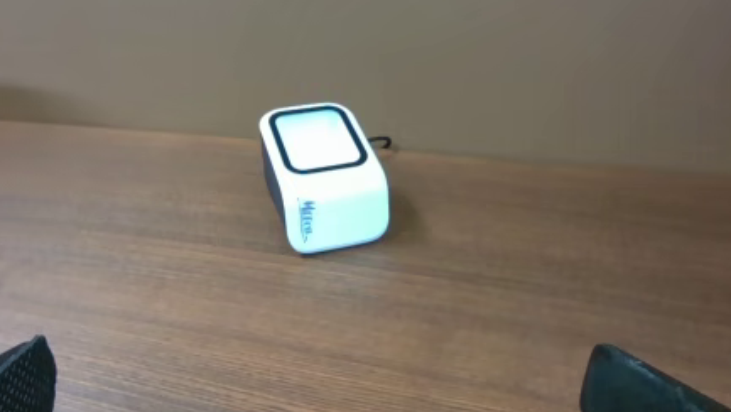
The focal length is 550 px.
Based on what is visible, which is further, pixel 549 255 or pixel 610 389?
pixel 549 255

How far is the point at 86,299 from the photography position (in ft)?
1.307

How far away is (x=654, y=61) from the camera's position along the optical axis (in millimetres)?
551

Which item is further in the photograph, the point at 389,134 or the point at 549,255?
the point at 389,134

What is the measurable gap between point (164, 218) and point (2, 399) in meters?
0.445

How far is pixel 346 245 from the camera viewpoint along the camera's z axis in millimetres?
462

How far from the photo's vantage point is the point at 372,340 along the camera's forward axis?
1.218 ft

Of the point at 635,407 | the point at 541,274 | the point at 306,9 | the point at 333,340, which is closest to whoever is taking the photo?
the point at 635,407

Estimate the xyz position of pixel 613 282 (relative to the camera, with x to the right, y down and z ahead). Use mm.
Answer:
(185, 57, 432)

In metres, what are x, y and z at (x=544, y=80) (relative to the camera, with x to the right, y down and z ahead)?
(0.185, -0.132, 0.579)

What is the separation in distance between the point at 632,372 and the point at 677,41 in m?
0.552

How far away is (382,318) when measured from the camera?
39.2 cm

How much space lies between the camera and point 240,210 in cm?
51.9

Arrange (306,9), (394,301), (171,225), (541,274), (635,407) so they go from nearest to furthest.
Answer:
(635,407) < (394,301) < (541,274) < (171,225) < (306,9)

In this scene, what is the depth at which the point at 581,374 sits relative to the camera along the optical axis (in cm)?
35.1

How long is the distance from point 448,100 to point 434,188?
0.360ft

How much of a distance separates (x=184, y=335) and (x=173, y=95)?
0.392 m

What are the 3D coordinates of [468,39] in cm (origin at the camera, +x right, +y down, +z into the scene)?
(10.6, -17.4, 57.1)

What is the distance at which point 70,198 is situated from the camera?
0.535 metres

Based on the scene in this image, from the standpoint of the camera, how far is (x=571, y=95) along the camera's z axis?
22.91 inches

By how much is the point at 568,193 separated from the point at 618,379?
49.3 centimetres

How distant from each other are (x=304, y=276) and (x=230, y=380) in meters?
0.114

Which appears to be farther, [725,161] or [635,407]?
[725,161]
